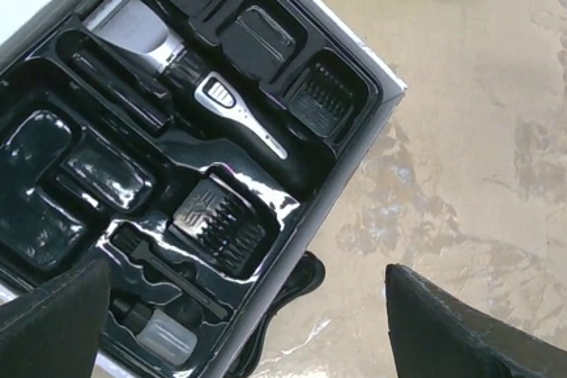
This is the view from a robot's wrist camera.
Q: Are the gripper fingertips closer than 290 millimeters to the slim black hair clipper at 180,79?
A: Yes.
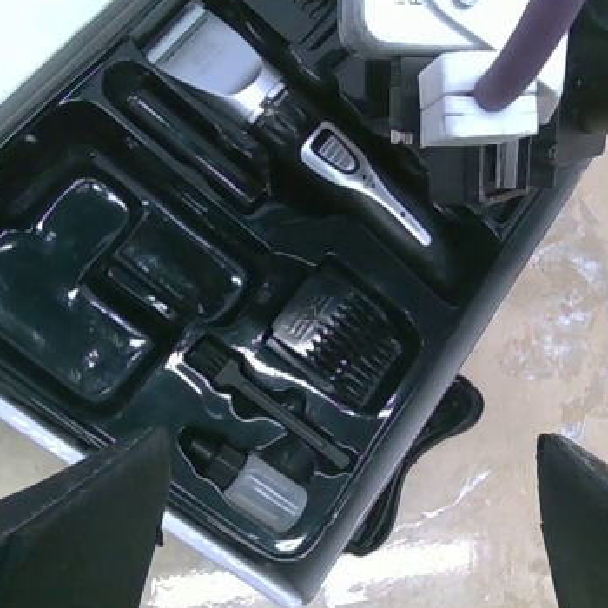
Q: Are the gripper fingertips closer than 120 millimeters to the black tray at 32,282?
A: No.
